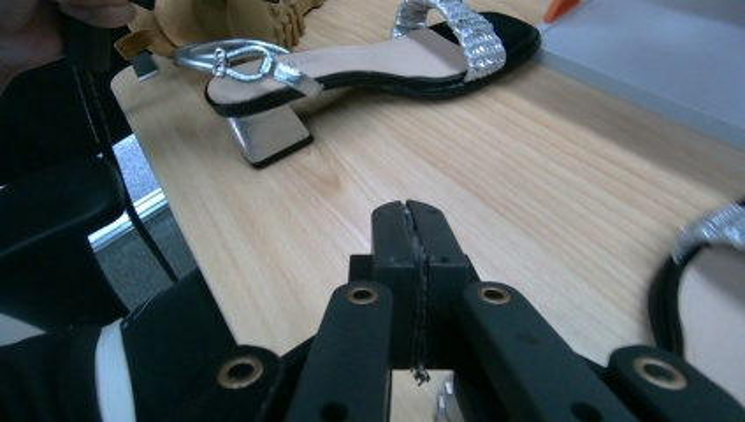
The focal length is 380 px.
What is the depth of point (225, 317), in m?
0.21
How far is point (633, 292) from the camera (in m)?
0.18
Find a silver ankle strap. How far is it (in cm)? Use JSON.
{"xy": [485, 53], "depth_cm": 26.1}
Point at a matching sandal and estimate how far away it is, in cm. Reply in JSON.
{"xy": [438, 60], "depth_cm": 28.6}
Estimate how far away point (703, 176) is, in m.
0.21
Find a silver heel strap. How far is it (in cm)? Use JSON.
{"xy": [208, 57], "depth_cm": 21.9}
